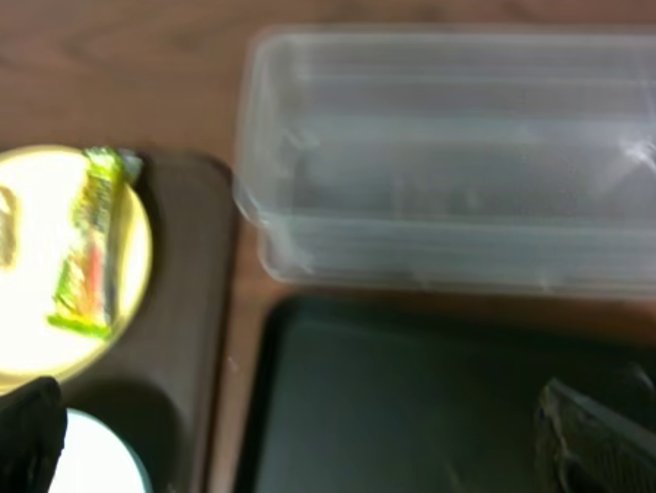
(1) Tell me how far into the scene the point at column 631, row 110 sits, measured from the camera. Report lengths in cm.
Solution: 35cm
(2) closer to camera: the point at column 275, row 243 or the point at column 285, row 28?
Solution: the point at column 275, row 243
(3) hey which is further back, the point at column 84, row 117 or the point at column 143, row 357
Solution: the point at column 84, row 117
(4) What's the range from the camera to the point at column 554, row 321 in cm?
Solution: 34cm
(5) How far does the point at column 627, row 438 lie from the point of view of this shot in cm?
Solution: 7cm
